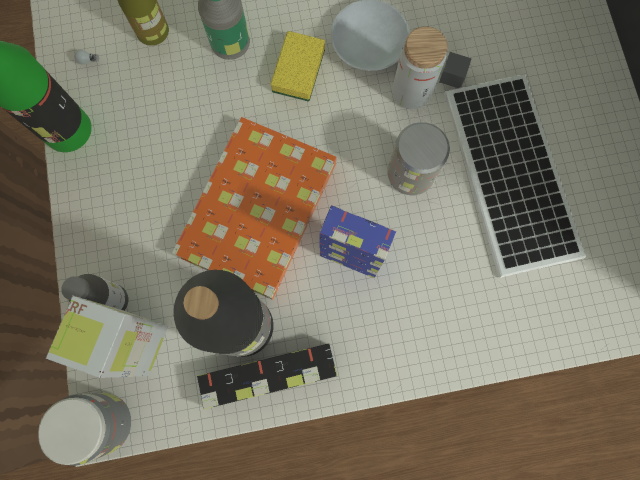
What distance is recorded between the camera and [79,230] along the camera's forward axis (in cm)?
89.0

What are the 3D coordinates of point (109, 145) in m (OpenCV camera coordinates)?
(-0.327, -0.147, 0.919)

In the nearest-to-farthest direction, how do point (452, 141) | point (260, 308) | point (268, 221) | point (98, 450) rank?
point (260, 308) → point (98, 450) → point (268, 221) → point (452, 141)

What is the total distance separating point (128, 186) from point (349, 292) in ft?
1.226

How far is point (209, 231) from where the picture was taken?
856 millimetres

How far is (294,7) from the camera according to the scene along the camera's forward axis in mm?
969

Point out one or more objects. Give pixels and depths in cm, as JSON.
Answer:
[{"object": "box", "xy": [266, 376], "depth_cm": 80.4}, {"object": "block", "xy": [455, 70], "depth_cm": 90.5}]

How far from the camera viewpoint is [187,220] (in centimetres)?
89.3

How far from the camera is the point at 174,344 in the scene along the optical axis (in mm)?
853

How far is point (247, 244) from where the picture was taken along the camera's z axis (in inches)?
33.52

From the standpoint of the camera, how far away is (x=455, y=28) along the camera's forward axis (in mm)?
959

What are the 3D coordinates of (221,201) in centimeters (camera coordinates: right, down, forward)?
(-14.4, -5.6, 86.5)

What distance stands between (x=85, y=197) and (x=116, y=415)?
13.13 inches

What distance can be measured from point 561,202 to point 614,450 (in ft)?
3.628

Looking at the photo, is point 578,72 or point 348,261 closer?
point 348,261

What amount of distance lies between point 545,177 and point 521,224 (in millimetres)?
83

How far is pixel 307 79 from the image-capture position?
910mm

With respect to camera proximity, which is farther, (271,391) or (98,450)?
(271,391)
